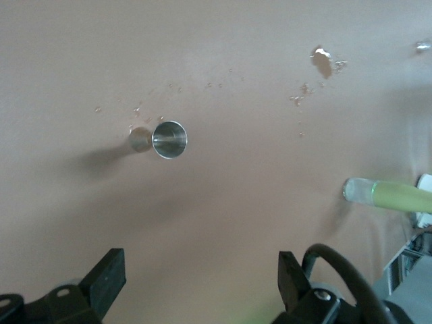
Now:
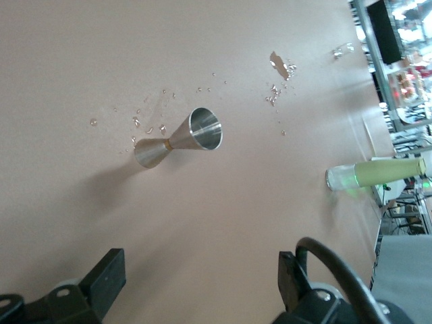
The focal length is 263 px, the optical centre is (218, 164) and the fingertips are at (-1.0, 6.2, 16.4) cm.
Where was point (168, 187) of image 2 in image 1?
[155, 170]
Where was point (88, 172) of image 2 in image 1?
[85, 150]
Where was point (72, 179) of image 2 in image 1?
[71, 153]
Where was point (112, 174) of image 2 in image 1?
[106, 153]
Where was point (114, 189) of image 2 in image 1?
[105, 165]
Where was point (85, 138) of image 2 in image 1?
[87, 122]
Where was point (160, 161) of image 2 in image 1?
[148, 149]
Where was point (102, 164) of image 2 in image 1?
[98, 144]
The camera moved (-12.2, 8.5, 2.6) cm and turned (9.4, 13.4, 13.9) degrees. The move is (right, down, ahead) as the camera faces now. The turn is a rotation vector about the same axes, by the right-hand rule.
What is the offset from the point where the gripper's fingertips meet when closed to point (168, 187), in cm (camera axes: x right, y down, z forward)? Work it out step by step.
In image 1: (155, 170)
Lens distortion: small
Without the rotation = (155, 170) rotated by (-9.4, -13.4, -13.9) degrees = (92, 241)
Shift in x = 92 - 168 = -76 px
Pixels from centre = 92 - 218 = -126 px
Depth = (focal length * move right - pixels from centre * move ahead) / shift = (263 * (-12.2) - (-126) * 2.6) / (-76) = (-3208.6 - (-327.6)) / (-76) = -2881 / (-76) = 37.9 cm
Right of the camera = (x - centre x) * depth / focal length = (168 - 218) * 37.9 / 263 = -7.2 cm
Down from the camera = (y - centre y) * depth / focal length = (187 - 164) * 37.9 / 263 = 3.3 cm
From the fingertips = (right, down, depth) - fingertips = (-7.2, 3.3, 37.9) - (-1.0, 6.2, 16.4) = (-6.2, -2.9, 21.5) cm
Between the fingers? no
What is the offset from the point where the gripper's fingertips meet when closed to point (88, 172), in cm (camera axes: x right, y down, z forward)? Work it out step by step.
In image 1: (85, 150)
Lens distortion: small
Without the rotation = (85, 150) rotated by (-9.4, -13.4, -13.9) degrees = (-1, 241)
Shift in x = -1 - 88 = -89 px
Pixels from centre = -1 - 218 = -219 px
Depth = (focal length * move right - pixels from centre * move ahead) / shift = (263 * (-12.2) - (-219) * 2.6) / (-89) = (-3208.6 - (-569.4)) / (-89) = -2639.2 / (-89) = 29.7 cm
Right of the camera = (x - centre x) * depth / focal length = (88 - 218) * 29.7 / 263 = -14.7 cm
Down from the camera = (y - centre y) * depth / focal length = (172 - 164) * 29.7 / 263 = 0.9 cm
From the fingertips = (right, down, depth) - fingertips = (-14.7, 0.9, 29.7) - (-1.0, 6.2, 16.4) = (-13.7, -5.3, 13.3) cm
Between the fingers? no
